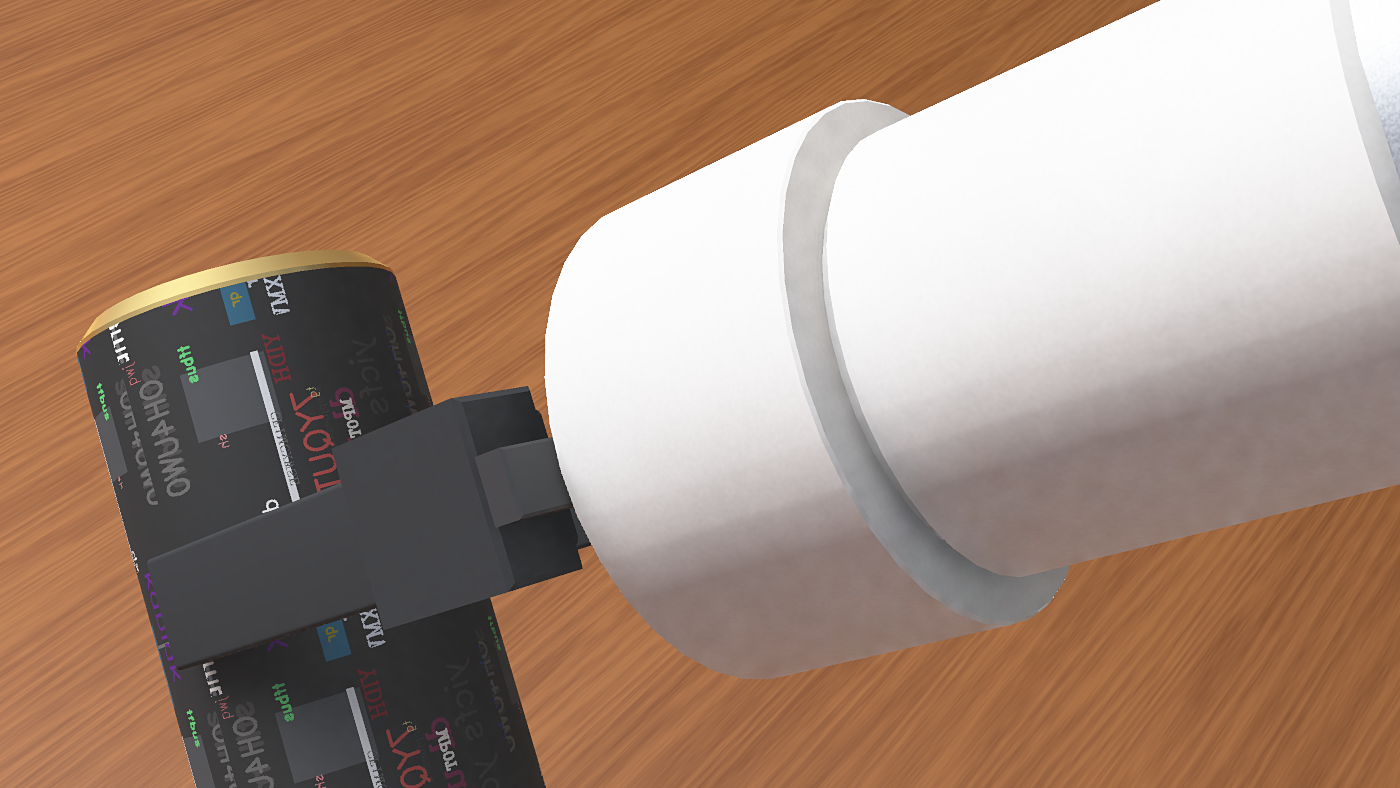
distance camera to the point at x=1057, y=585 - 24.2 centimetres.
distant one of the point at x=593, y=634, the point at x=699, y=433 - The point at x=593, y=634.
the point at x=1345, y=624 depth - 75.8 centimetres.
spatial distance the point at x=339, y=379 to the point at x=968, y=285 - 15.0 centimetres.
lens-to-point at x=968, y=285 distance - 19.6 centimetres.
the point at x=339, y=379 z-depth - 30.5 centimetres.
